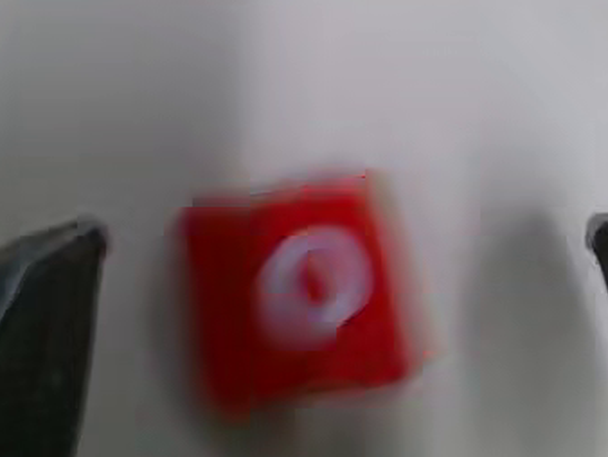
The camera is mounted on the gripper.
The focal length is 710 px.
Tell me if point column 587, row 182 is nearer to the camera than 5 centimetres. Write 1 for yes and 0 for no.
=> 0
Let me know the depth of point column 40, row 252. Report lengths in centimeters.
=> ~7.7 centimetres.
What depth does the camera see point column 393, row 407 at? Report lengths in centimeters.
=> ~10.5 centimetres.
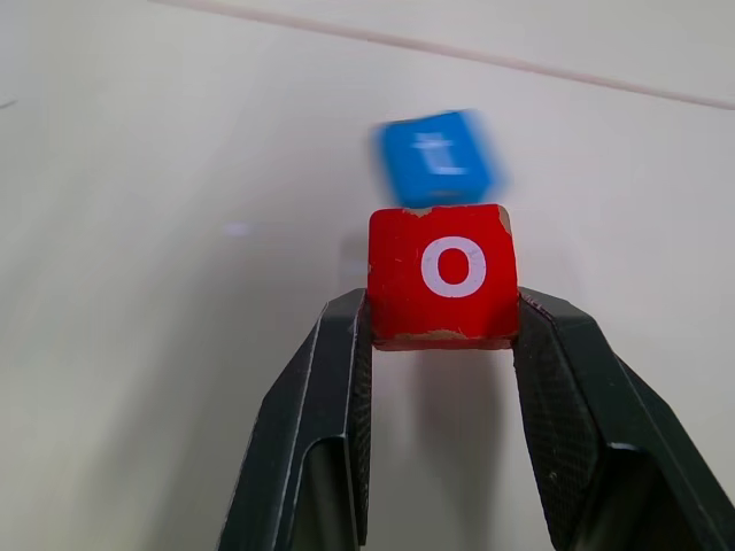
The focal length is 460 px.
Tell me if point column 308, row 373 is nearer to the camera than 4.7 centimetres. Write 1 for yes and 0 for no.
=> 0
Let me know the depth of point column 115, row 519. Report lengths in centimeters.
=> ~9.5 centimetres.
What depth does the camera see point column 405, row 309 at? Report lengths in centimeters.
=> ~9.4 centimetres.
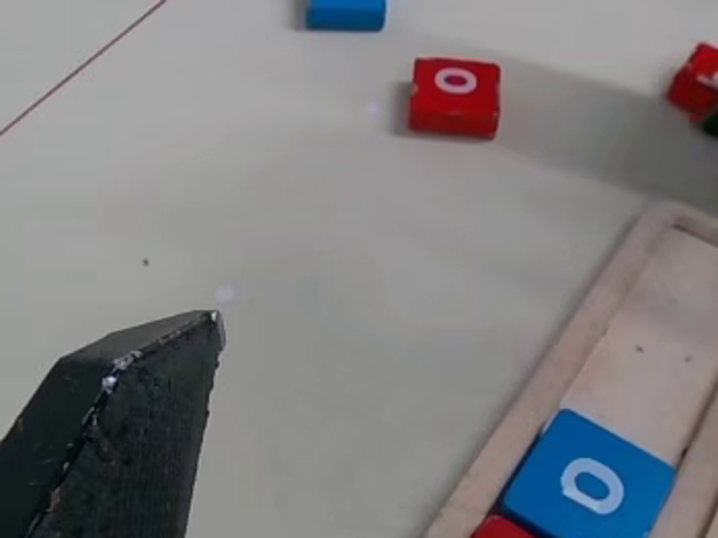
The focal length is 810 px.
Tell me if point column 109, row 380 is nearer to the camera than 17 centimetres. Write 1 for yes and 0 for no.
=> 1
Let me know the depth of point column 173, row 415. Report lengths in centimeters.
=> ~8.7 centimetres.
What depth does the camera see point column 132, row 7 at? Report lengths in centimeters.
=> ~28.3 centimetres.
